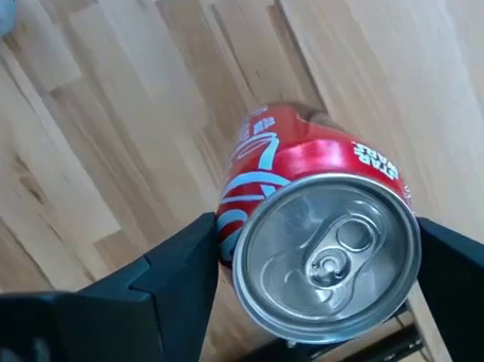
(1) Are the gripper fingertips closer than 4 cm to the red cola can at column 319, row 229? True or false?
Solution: True.
